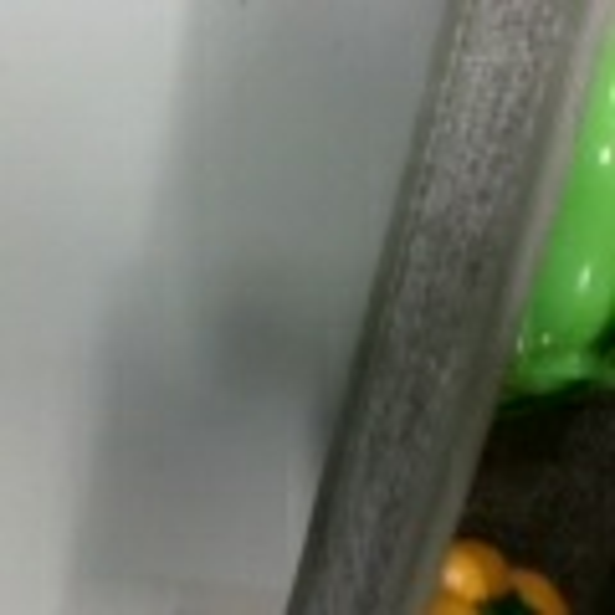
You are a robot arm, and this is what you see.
<question>Which is nearer in depth, the spot at pixel (274, 330) or the spot at pixel (571, 345)?
1. the spot at pixel (571, 345) 2. the spot at pixel (274, 330)</question>
<answer>1.</answer>
<question>What's the range from the camera to the spot at pixel (392, 458)?
1. 20.9 centimeters 2. 12.9 centimeters</question>
<answer>2.</answer>
<question>From this vantage point, how far off is the spot at pixel (156, 197)?
1. 23.6 centimeters 2. 2.3 centimeters 3. 5.1 centimeters 4. 10.9 centimeters</question>
<answer>1.</answer>
<question>Distance of the spot at pixel (545, 453) from the lens?
1. 16.1 centimeters 2. 24.4 centimeters</question>
<answer>1.</answer>
<question>Quick one: depth of the spot at pixel (33, 545)?
1. 49.7 centimeters 2. 26.0 centimeters</question>
<answer>2.</answer>
